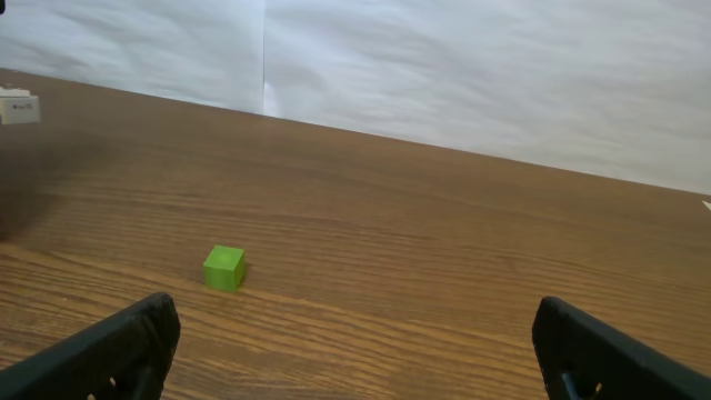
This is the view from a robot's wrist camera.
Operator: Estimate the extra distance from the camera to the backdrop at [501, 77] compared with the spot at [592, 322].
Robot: Compared with the spot at [592, 322], the backdrop at [501, 77] is farther from the lens by 19.0 inches.
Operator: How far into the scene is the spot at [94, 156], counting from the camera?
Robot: Looking through the camera, the spot at [94, 156] is about 18.1 inches away.
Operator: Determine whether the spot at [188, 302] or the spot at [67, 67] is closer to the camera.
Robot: Of the spot at [67, 67] and the spot at [188, 302], the one nearer the lens is the spot at [188, 302].
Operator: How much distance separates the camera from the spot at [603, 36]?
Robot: The distance from the camera to the spot at [603, 36] comes out to 20.3 inches.
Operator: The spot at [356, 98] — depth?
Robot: The depth of the spot at [356, 98] is 24.0 inches.
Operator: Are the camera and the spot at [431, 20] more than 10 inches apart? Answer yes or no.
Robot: yes
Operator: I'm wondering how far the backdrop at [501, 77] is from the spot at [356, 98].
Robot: The segment joining the spot at [356, 98] and the backdrop at [501, 77] has a length of 9.1 inches.
